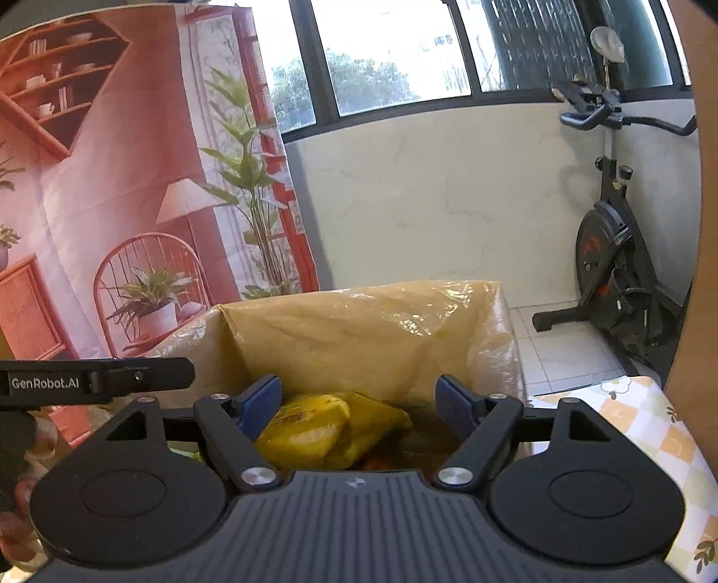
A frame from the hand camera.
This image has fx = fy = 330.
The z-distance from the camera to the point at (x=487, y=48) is 117.1 centimeters.
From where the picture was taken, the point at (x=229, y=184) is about 110.9 centimeters away.
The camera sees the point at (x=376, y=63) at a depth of 132.3 centimeters.
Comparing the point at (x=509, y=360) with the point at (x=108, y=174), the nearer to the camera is the point at (x=509, y=360).
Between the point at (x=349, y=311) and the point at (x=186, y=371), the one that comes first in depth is the point at (x=186, y=371).
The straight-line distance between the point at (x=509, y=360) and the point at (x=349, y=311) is 15.9 centimeters.
